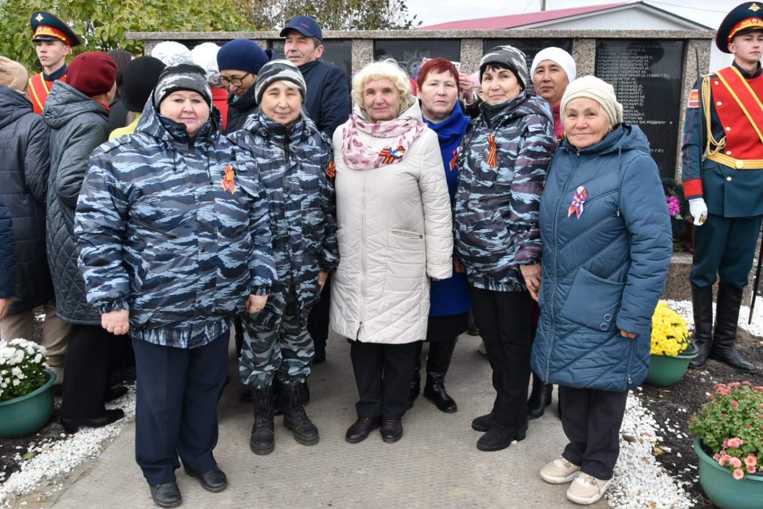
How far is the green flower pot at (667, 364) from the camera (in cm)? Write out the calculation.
Endpoints: (644, 383), (693, 344)
Real size ≈ 38.6 cm
Apparent size = √((693 − 644)² + (383 − 344)²) = 63 px
Focal length ≈ 620 px
Distance from the camera = focal length × real size ÷ apparent size = 620 × 38.6 ÷ 63 = 379.9 cm
